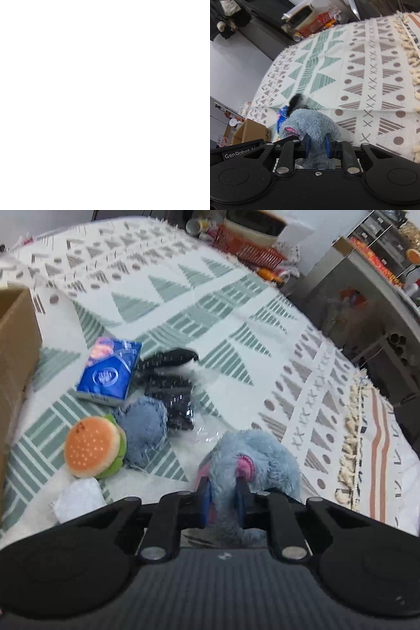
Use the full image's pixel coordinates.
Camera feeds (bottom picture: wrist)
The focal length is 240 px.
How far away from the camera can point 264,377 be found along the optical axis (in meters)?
0.334

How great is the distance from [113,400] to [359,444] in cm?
39.5

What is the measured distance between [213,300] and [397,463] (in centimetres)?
49.6

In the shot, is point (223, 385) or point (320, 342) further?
point (320, 342)

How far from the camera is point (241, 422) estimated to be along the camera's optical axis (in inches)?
11.09

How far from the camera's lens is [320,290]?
2.522ft

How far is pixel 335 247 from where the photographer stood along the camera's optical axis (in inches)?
14.69

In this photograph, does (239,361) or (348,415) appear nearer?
(239,361)

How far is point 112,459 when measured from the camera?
0.568ft

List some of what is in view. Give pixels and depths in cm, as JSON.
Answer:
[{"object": "burger plush", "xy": [93, 448], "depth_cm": 17.1}, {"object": "red basket", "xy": [252, 252], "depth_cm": 50.1}, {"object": "patterned cloth", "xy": [194, 307], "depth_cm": 35.5}, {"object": "blue tissue pack", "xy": [109, 372], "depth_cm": 21.7}, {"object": "fluffy blue plush toy", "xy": [259, 456], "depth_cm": 14.8}]

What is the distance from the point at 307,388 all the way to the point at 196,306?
226mm

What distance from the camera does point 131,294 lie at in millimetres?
321

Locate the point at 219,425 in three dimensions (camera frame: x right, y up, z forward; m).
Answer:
(0.010, -0.005, 0.259)

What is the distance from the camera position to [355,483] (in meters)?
0.316

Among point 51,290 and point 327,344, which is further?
point 327,344

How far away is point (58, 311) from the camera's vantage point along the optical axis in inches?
9.79

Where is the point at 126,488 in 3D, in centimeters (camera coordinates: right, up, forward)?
(-7.5, -6.1, 20.0)

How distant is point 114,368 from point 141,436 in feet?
0.259
